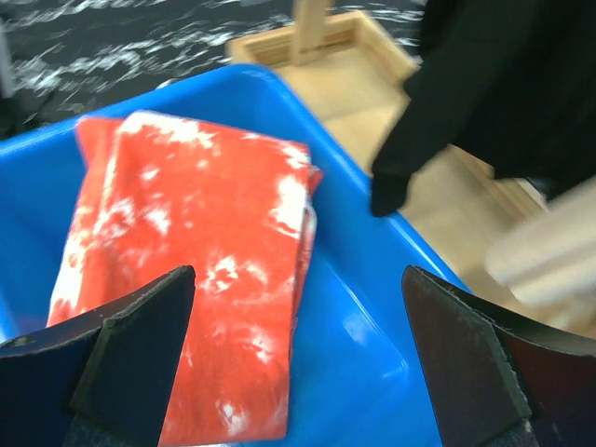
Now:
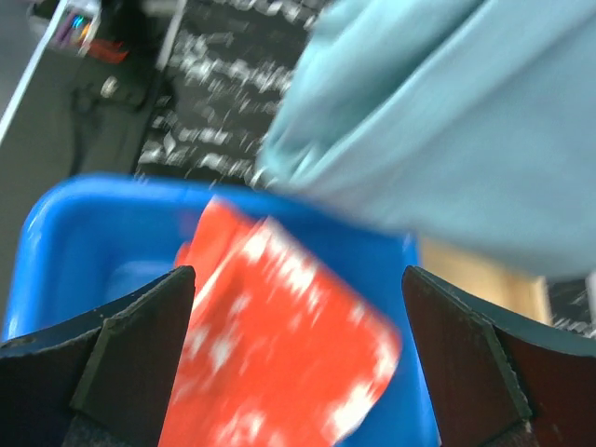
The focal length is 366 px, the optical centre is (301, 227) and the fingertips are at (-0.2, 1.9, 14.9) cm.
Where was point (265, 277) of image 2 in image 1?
[153, 138]
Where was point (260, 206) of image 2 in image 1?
[127, 108]
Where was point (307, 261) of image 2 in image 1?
[185, 118]
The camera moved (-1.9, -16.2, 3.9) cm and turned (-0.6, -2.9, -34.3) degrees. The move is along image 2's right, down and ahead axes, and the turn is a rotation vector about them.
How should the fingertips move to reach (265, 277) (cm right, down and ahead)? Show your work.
Match in image 1: (153, 138)
Lens distortion: small
Corrected for the turn = (153, 138) rotated by (0.6, 2.9, 34.3) degrees = (248, 74)
Parallax in y = 74 - 277 = -203 px
Pixels from centre = 74 - 227 = -153 px
Depth = (focal length × move down - pixels from centre × move ahead) / parallax = (366 × (-16.2) - (-153) × 3.9) / (-203) = (-5929.2 - (-596.7)) / (-203) = -5332.5 / (-203) = 26.3 cm
Right of the camera = (x - centre x) × depth / focal length = (265 - 301) × 26.3 / 366 = -2.6 cm
Down from the camera = (y - centre y) × depth / focal length = (277 - 227) × 26.3 / 366 = 3.6 cm
Offset = (right, down, depth) - fingertips = (-2.6, 3.6, 26.3) - (-0.2, 1.9, 14.9) = (-2.4, 1.7, 11.4) cm
Would closing now pinch that exact spot? no
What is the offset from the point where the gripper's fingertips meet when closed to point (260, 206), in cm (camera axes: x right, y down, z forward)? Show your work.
Match in image 1: (127, 108)
Lens distortion: small
Corrected for the turn = (127, 108) rotated by (0.6, 2.9, 34.3) degrees = (244, 35)
Parallax in y = 35 - 206 = -171 px
Pixels from centre = 35 - 227 = -192 px
Depth = (focal length × move down - pixels from centre × move ahead) / parallax = (366 × (-16.2) - (-192) × 3.9) / (-171) = (-5929.2 - (-748.8)) / (-171) = -5180.4 / (-171) = 30.3 cm
Right of the camera = (x - centre x) × depth / focal length = (260 - 301) × 30.3 / 366 = -3.4 cm
Down from the camera = (y - centre y) × depth / focal length = (206 - 227) × 30.3 / 366 = -1.7 cm
Offset = (right, down, depth) - fingertips = (-3.4, -1.7, 30.3) - (-0.2, 1.9, 14.9) = (-3.2, -3.6, 15.4) cm
Would closing now pinch that exact spot? no
